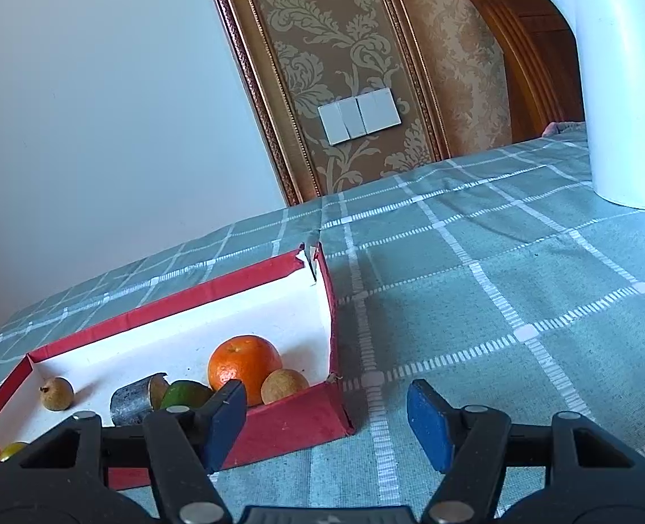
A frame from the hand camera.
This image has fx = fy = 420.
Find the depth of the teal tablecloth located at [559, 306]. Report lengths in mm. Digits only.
231
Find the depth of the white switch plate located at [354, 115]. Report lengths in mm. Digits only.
901
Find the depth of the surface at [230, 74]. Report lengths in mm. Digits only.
850
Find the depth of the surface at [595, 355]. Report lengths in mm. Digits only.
182
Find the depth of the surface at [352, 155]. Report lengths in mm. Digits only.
926
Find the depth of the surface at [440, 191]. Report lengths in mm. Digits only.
518
